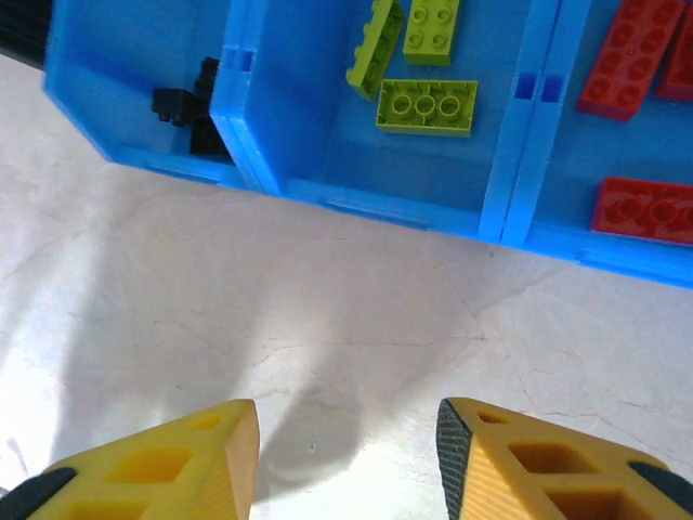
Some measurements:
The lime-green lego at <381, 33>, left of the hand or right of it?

right

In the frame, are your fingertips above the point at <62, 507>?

yes

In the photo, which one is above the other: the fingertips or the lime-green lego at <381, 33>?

the lime-green lego at <381, 33>

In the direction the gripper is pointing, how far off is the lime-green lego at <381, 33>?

259 mm

